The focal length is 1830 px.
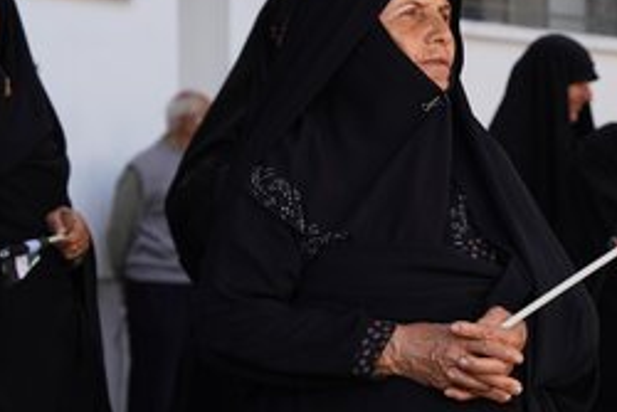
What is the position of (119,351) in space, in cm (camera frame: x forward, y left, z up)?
(852, 86, -67)

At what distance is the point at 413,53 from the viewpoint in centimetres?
329

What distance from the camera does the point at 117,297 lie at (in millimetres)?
8537

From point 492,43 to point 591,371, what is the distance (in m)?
6.46

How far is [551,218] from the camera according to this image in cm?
591

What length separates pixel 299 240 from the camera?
3.22 m

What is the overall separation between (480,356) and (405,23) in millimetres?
642

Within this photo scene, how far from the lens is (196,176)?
4.23m

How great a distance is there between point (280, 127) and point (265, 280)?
0.91ft

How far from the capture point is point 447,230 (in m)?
3.26

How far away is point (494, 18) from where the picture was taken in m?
10.4

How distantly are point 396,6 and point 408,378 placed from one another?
68 cm

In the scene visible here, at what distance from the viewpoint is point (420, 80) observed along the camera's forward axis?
3.26 meters

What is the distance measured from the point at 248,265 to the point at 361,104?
361 millimetres

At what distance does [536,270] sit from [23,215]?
1520 millimetres

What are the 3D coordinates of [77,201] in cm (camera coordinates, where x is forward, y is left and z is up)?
(796, 98, 2)

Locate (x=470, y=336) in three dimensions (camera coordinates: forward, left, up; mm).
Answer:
(3046, -269, -219)

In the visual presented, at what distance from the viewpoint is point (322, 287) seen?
126 inches
